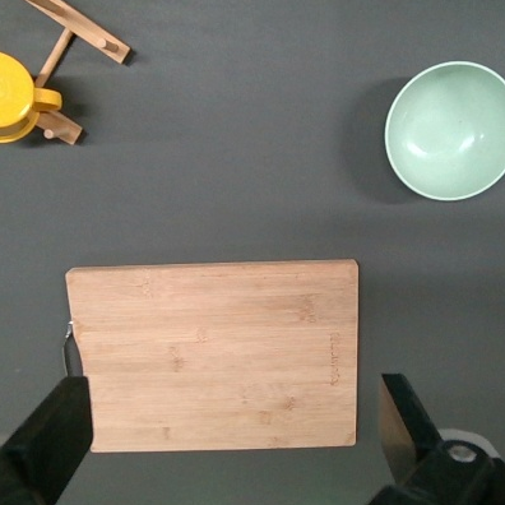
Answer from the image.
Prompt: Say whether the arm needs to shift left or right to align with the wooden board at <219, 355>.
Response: Left

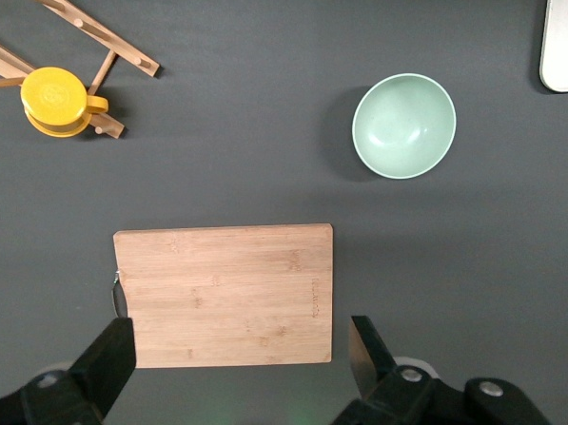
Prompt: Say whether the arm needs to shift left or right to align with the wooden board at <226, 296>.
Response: Left

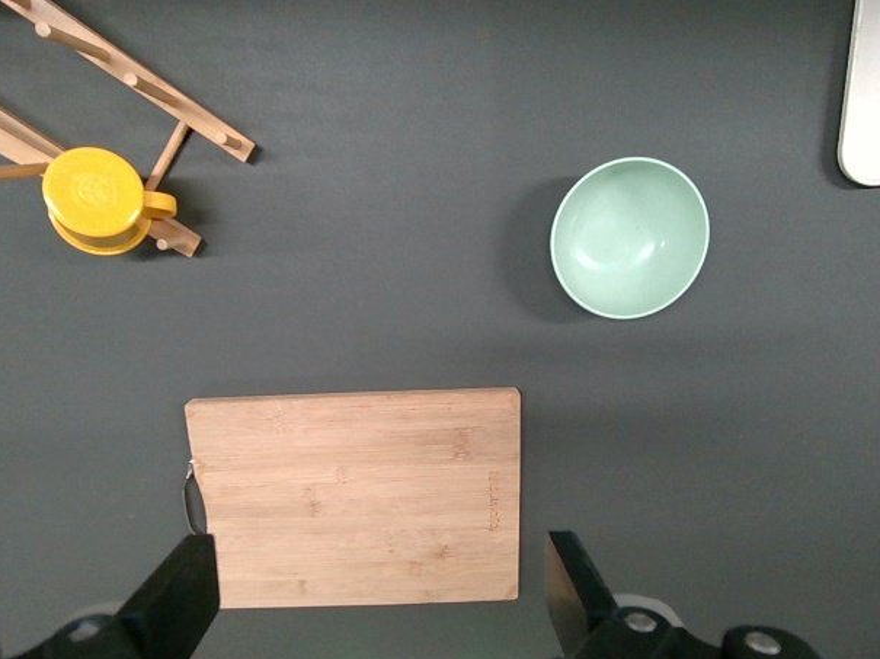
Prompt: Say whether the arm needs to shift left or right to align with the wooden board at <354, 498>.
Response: Left

